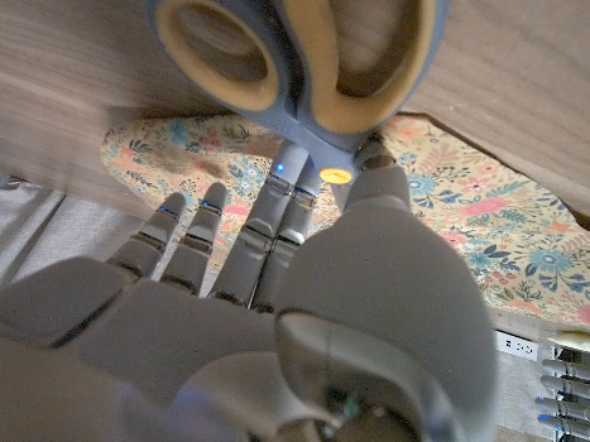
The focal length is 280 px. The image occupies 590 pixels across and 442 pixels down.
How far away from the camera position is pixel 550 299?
0.22m

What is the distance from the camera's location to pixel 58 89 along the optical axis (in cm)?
16.5

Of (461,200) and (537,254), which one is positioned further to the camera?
(537,254)

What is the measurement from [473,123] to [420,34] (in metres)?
0.05

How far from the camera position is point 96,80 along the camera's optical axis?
0.15 metres

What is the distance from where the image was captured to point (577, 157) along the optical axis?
0.427ft

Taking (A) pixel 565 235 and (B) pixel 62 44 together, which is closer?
(B) pixel 62 44

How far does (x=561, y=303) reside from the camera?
213 mm

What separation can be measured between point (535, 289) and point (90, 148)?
38.1cm

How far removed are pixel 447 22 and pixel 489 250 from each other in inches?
7.24

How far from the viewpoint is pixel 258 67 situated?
115 mm

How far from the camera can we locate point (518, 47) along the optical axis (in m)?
0.09

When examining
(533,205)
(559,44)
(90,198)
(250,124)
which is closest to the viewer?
(559,44)

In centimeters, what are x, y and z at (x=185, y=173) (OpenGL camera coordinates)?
(-7.1, 2.8, -17.2)

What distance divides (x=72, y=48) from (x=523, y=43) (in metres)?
0.18

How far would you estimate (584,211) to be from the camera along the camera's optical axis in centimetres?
16.6

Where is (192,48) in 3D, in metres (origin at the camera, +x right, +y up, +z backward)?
(-0.041, 0.062, -0.108)
